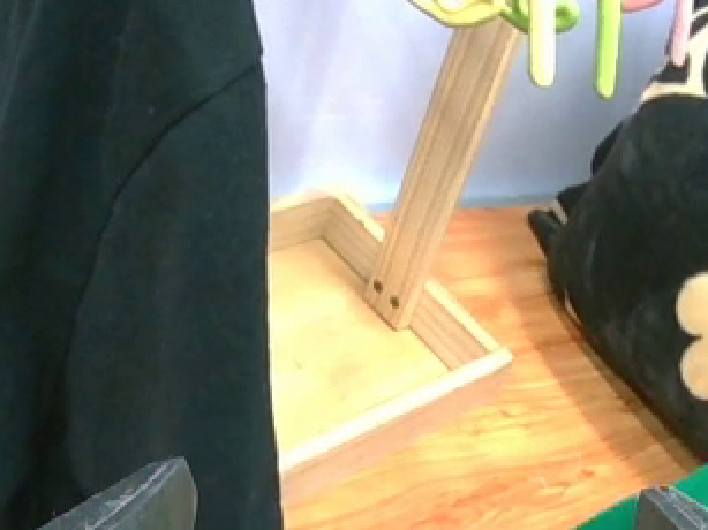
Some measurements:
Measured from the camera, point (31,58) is 0.223m away.
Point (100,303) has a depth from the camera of 0.256m.
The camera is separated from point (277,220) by 0.786m.
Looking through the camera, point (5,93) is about 0.233m away.
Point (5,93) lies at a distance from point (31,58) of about 0.016m.
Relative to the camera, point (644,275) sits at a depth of 0.719m.
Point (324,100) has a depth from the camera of 0.830m.
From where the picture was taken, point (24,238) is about 0.249m away.
